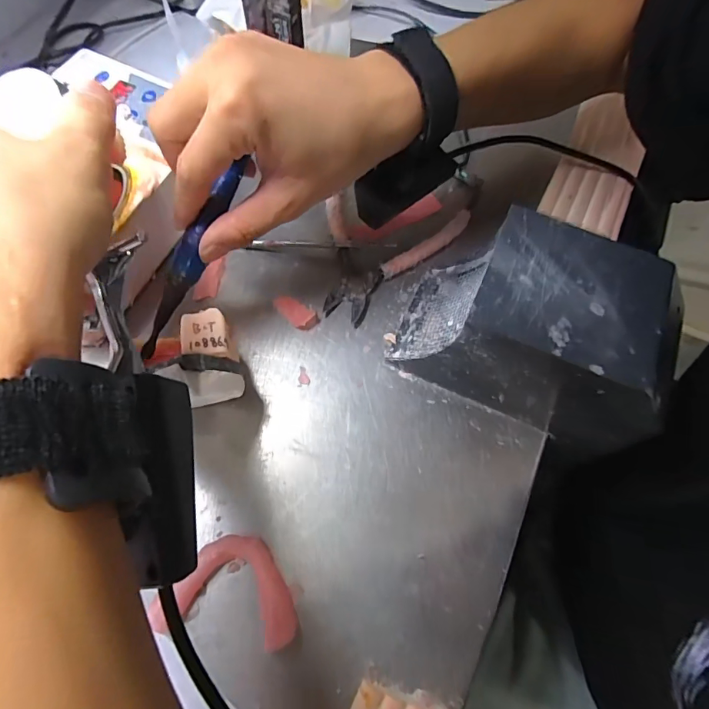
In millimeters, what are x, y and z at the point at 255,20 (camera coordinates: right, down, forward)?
(-74, -250, 332)

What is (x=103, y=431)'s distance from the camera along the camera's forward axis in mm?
103

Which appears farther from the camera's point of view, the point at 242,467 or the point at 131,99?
the point at 131,99

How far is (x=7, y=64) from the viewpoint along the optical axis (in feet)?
1.452

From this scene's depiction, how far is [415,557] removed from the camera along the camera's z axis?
9.71 inches

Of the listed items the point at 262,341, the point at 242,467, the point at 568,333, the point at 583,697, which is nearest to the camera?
the point at 568,333

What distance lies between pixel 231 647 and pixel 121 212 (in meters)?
0.261

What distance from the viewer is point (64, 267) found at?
0.387 ft

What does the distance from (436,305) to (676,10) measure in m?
0.227

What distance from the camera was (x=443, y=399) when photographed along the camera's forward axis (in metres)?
0.290

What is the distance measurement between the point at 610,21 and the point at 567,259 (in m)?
0.170

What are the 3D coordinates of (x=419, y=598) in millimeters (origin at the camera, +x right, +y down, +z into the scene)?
(35, 131, 239)

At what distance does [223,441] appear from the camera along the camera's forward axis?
272 millimetres

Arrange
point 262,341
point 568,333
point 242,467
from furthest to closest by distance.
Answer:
1. point 262,341
2. point 242,467
3. point 568,333

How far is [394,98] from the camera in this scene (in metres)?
0.226

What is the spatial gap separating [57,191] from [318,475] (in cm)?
19.2

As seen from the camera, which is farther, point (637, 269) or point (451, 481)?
point (451, 481)

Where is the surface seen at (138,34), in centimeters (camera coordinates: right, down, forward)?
(-22.0, -32.6, 45.3)

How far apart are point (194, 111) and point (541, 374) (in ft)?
0.704

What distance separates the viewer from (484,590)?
24.2cm

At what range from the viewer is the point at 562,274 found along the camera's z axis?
0.229 metres

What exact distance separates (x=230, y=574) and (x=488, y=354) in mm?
183
